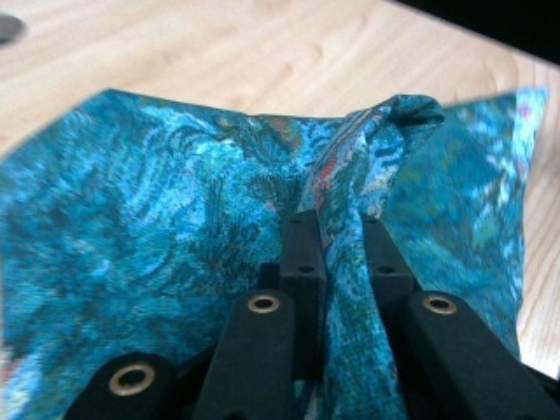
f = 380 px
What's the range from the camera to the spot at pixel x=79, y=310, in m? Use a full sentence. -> The range from the camera to the spot at pixel x=79, y=310 is 0.101 m.
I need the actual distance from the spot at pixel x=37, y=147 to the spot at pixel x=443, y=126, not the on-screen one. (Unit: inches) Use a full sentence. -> A straight line from the spot at pixel x=37, y=147 to the spot at pixel x=443, y=126 would be 6.2 in long.
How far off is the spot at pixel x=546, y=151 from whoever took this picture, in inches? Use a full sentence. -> The range from the camera to the spot at pixel x=546, y=151 is 8.2 in.
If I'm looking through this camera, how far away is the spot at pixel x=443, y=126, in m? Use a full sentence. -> Measured from the camera, the spot at pixel x=443, y=126 is 0.168 m away.
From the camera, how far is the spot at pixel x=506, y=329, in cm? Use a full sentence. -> Relative to the camera, the spot at pixel x=506, y=329 sits at a depth of 10.2 cm.
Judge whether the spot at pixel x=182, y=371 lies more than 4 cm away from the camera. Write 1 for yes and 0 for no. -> 1
